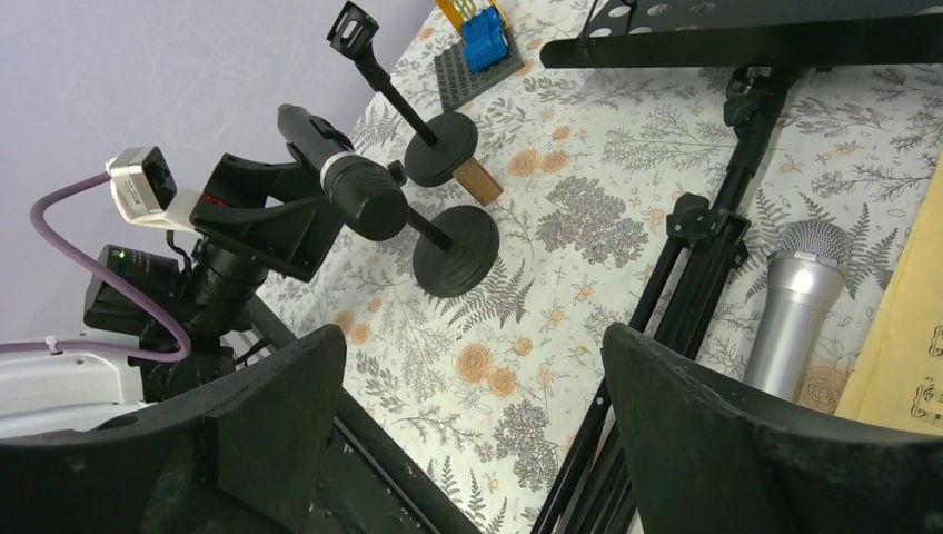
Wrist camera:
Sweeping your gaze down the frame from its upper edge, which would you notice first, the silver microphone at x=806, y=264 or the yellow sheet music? the silver microphone
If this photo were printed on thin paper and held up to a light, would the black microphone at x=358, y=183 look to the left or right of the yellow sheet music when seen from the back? right
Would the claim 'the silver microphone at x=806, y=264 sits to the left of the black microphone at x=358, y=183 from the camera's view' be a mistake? yes
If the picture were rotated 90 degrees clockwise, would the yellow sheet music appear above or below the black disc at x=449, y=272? below
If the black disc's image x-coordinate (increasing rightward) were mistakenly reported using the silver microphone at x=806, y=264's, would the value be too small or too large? too large
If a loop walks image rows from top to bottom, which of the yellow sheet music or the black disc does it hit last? the yellow sheet music
